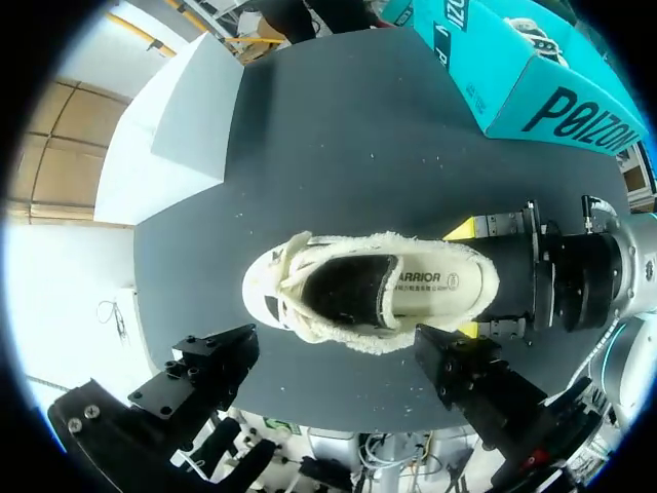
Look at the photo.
<question>The spot at (420, 280) closer than 10cm to the lens?
A. No
B. Yes</question>
<answer>A. No</answer>
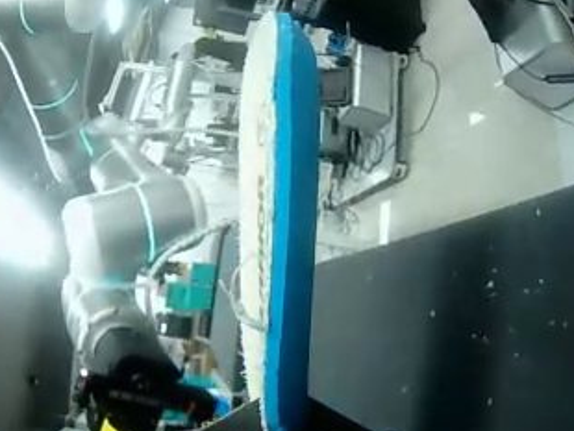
<question>The spot at (473, 171) closer than 200cm to the lens?
A. No
B. Yes</question>
<answer>B. Yes</answer>
